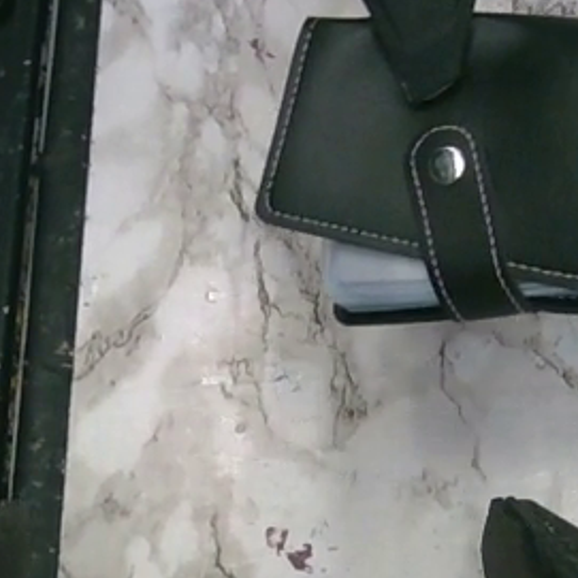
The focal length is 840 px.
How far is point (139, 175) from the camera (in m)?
0.360
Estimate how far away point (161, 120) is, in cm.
36.6
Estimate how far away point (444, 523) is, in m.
0.298
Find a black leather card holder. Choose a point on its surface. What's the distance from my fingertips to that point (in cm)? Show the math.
Where the fingertips would meet: at (259, 523), depth: about 14.9 cm
Black leather card holder: at (510, 182), depth: about 21.1 cm
Ahead = object depth - fingertip depth = 21.1 - 14.9 = 6.2 cm
Right of the fingertips: about 6.1 cm
Down from the fingertips: about -7.8 cm
Distance = sqrt(ahead^2 + right^2 + down^2) = sqrt(6.2^2 + 6.1^2 + (-7.8)^2) = 11.7 cm
